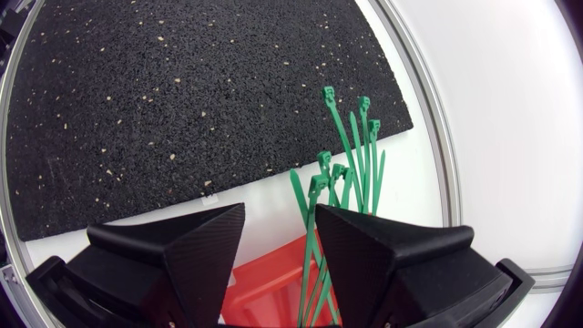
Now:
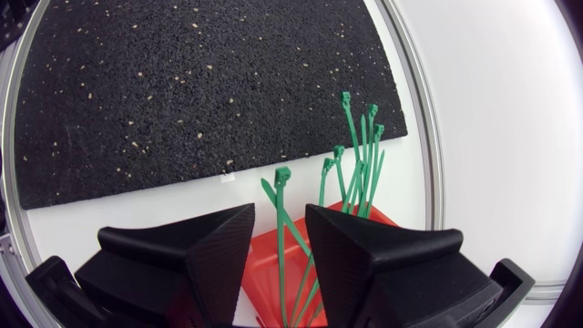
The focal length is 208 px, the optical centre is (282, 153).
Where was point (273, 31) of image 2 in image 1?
[246, 31]
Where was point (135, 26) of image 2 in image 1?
[102, 49]
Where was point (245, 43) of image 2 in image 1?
[215, 48]
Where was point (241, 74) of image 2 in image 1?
[213, 83]
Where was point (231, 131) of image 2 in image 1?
[206, 148]
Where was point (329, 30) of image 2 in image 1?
[310, 22]
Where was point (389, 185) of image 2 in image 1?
[398, 185]
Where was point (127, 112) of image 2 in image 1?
[100, 139]
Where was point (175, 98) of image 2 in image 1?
[144, 119]
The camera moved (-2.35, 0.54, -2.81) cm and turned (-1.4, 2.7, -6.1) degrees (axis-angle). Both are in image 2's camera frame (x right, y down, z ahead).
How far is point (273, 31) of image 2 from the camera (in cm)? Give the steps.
In image 1: (246, 31)
Lens distortion: too large to triangulate
Depth by eye ≈ 22.5 cm
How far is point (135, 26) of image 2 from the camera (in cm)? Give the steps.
In image 1: (102, 49)
Lens distortion: too large to triangulate
Depth by eye ≈ 15.2 cm
